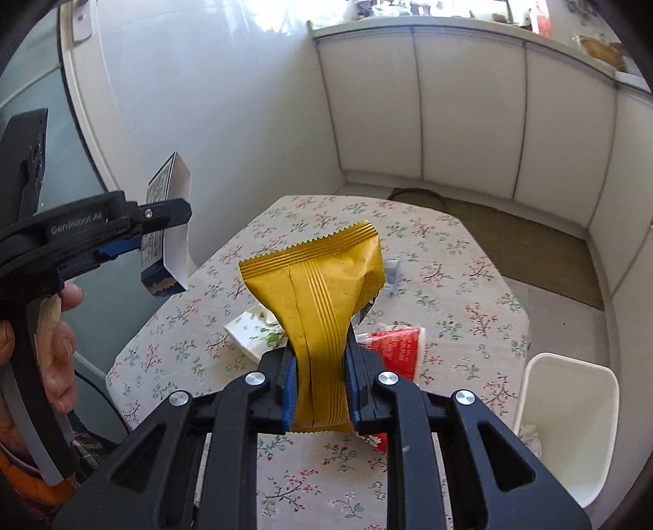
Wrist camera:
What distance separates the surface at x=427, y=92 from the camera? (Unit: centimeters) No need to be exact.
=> Roughly 68 centimeters.
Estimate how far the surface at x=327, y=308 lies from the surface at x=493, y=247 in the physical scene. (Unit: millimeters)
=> Roughly 872 millimeters.
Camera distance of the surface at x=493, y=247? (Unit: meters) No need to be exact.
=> Roughly 0.73 meters.
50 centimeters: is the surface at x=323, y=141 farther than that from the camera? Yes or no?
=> Yes.
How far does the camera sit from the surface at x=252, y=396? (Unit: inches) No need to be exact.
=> Roughly 3 inches.
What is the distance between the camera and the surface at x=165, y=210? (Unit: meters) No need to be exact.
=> Roughly 0.13 meters.
